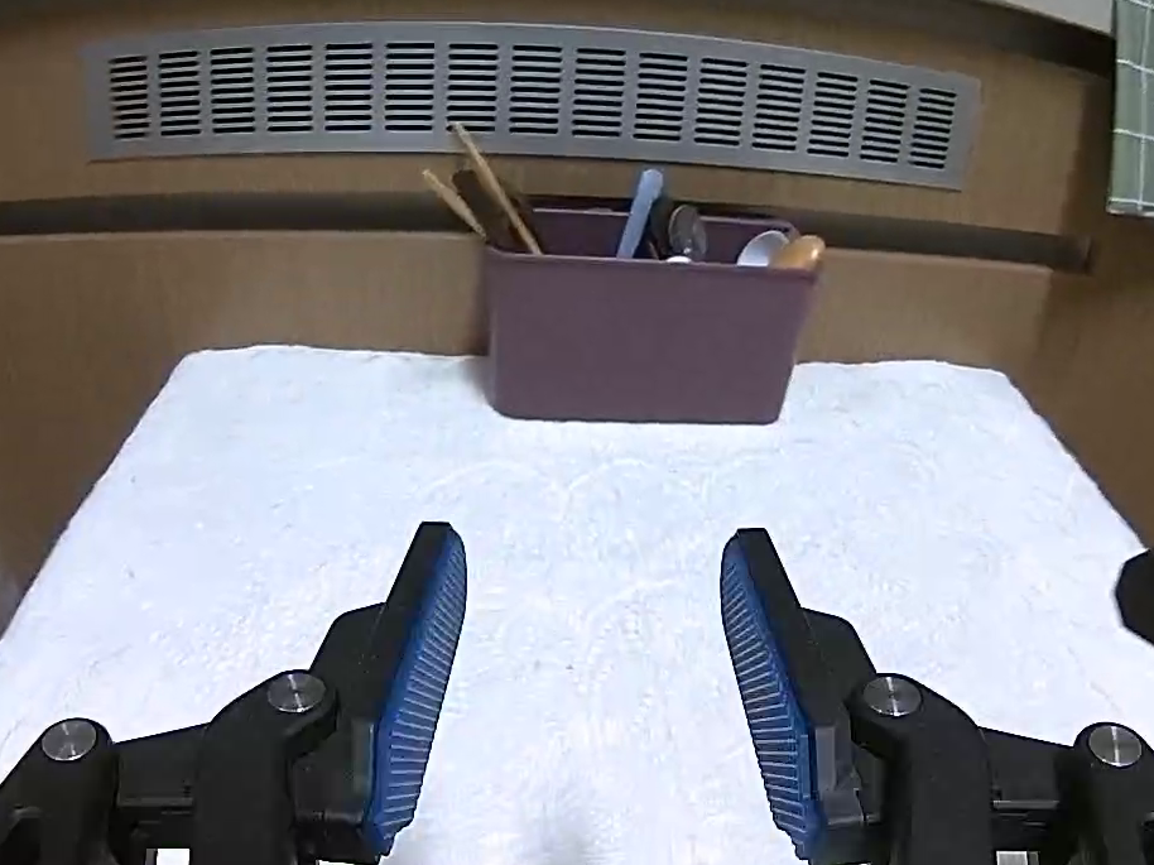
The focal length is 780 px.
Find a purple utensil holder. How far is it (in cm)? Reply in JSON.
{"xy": [644, 347], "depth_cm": 43.4}
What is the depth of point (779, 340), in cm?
43.9
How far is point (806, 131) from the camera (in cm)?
46.5
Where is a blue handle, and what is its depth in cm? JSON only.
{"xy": [648, 191], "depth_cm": 46.2}
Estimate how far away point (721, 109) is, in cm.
45.4
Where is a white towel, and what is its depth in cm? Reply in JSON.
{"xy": [284, 499], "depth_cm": 36.6}
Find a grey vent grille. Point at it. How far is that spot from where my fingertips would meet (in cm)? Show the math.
Where the fingertips would meet: pixel (587, 544), depth ≈ 13.1 cm
Grey vent grille: pixel (530, 101), depth ≈ 44.4 cm
Forward = object depth - fingertip depth = 44.4 - 13.1 = 31.3 cm
Right of the fingertips ≈ -3.4 cm
Down from the fingertips ≈ -17.6 cm
Distance = √(forward² + right² + down²) = √(31.3² + (-3.4)² + (-17.6)²) = 36.1 cm
